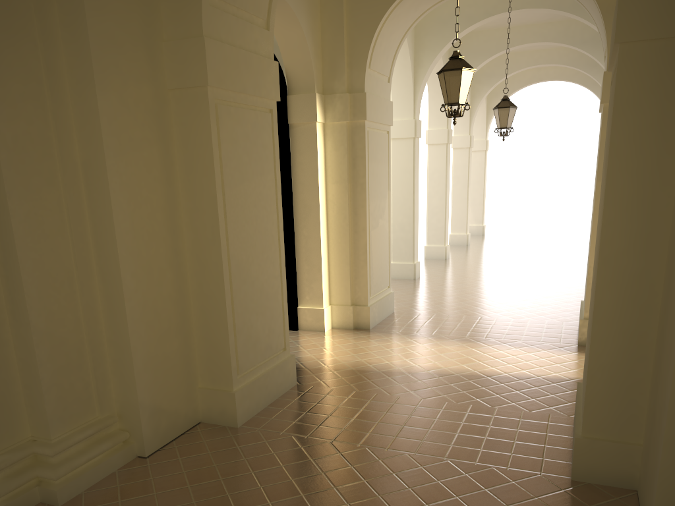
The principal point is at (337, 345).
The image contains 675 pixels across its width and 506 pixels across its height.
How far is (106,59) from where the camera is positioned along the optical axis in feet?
16.3

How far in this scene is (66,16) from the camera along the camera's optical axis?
482 centimetres

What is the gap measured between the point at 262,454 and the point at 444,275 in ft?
36.4

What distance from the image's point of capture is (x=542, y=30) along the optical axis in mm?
16034

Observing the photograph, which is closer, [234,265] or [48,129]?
[48,129]

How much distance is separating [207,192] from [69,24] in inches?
70.9

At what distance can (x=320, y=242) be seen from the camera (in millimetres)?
10034

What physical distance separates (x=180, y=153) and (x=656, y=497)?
5.23 m

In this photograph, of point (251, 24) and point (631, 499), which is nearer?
point (631, 499)

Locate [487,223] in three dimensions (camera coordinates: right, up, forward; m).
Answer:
(8.09, 6.55, 31.15)

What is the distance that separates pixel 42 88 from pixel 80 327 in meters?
2.05

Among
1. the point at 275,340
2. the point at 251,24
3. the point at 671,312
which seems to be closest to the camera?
the point at 671,312

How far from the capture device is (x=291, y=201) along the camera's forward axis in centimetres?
993

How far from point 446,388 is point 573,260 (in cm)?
1215

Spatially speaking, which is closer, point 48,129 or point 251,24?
point 48,129

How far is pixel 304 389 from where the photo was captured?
7.63m

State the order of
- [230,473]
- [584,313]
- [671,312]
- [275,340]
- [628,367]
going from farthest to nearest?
[584,313] > [275,340] > [230,473] > [628,367] > [671,312]

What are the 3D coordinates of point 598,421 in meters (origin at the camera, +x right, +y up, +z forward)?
(2.28, -0.67, 5.03)

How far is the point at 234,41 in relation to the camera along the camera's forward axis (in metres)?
5.93

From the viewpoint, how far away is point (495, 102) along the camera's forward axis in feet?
78.5

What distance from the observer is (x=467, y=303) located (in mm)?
12361

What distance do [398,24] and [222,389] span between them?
23.0 feet

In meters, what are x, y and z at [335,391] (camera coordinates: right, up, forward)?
(-0.02, -0.61, 7.53)
